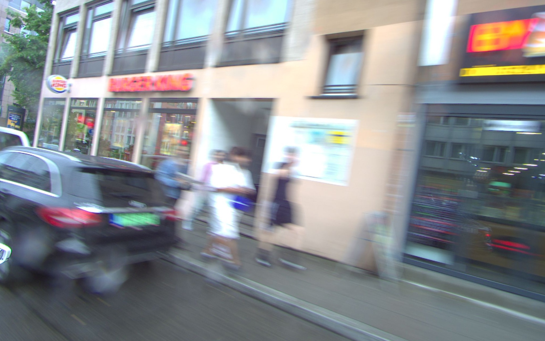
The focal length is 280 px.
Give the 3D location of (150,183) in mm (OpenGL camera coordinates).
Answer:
(-1990, -88, -4505)

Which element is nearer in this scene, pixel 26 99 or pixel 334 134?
pixel 334 134

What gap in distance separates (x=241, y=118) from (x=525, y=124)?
617 centimetres

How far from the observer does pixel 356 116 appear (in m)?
5.01

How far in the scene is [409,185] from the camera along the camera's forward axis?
4.51 m

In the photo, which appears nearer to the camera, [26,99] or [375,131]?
[375,131]

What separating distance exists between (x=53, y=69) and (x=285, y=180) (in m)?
13.4

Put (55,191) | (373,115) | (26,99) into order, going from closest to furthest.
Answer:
(55,191) < (373,115) < (26,99)

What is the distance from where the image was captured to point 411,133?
454cm

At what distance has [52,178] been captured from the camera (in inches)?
123

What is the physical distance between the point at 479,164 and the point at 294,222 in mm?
2773

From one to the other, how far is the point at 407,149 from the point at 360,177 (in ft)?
2.84

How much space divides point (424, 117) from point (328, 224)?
2.34m

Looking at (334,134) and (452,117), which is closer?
(452,117)

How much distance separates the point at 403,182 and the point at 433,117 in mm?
1091

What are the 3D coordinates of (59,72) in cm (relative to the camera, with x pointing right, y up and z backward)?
(-893, 423, -1166)

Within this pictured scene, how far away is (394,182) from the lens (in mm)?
4488

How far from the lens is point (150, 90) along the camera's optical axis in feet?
26.3

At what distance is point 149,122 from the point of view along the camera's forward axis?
8371mm

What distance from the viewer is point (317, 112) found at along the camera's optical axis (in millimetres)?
5398

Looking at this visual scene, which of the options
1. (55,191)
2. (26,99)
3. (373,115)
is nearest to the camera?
(55,191)

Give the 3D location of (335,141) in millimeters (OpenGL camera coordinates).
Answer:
(1126, 652, -5143)

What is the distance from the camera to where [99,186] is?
365 cm
